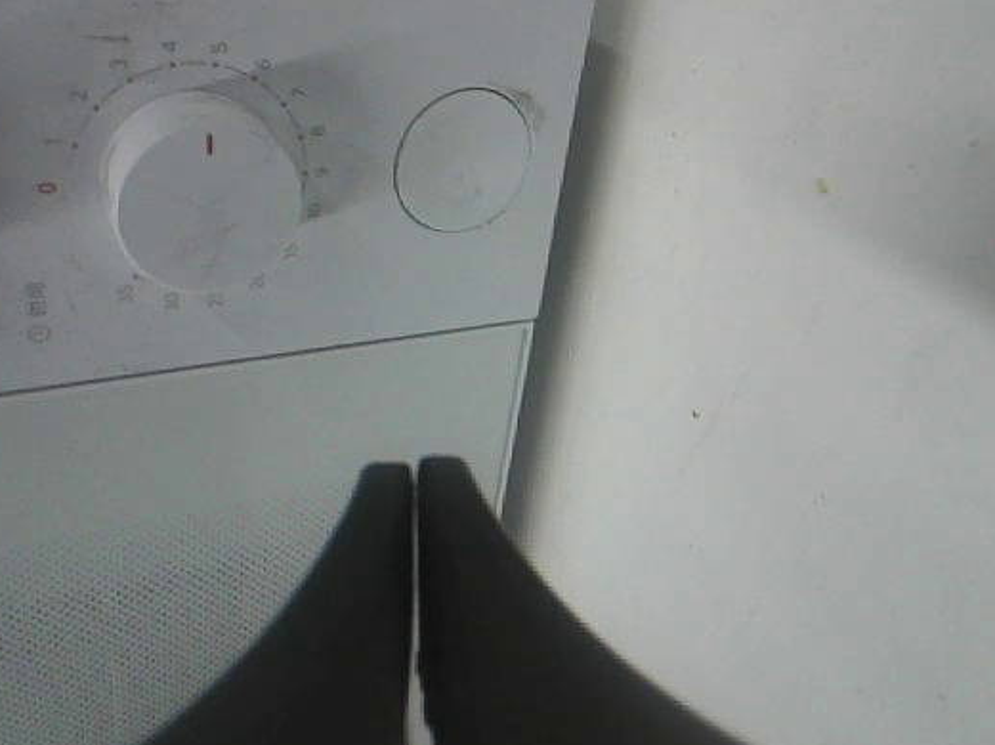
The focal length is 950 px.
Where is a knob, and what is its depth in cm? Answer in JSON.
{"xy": [205, 201], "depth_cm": 18.5}
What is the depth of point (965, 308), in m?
0.16
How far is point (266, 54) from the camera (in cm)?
19.1
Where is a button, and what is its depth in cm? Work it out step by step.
Location: (459, 157)
Endpoints: (463, 88), (463, 230)
Size in pixels = 230 − 88 = 142 px
True size ≈ 3.4 cm
Distance = focal length × true size / size in pixels = 950 × 3.4 / 142 = 22.7 cm
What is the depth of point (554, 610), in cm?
8.3
